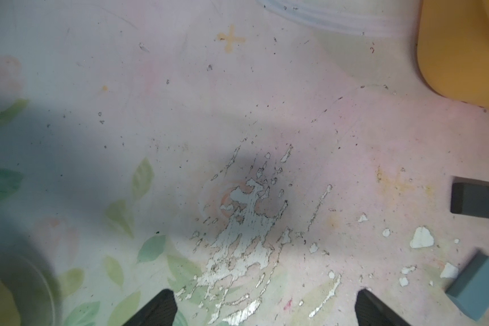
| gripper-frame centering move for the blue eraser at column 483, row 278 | right by 0.174 meters, down by 0.048 meters |
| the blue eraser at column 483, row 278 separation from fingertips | 0.185 meters |
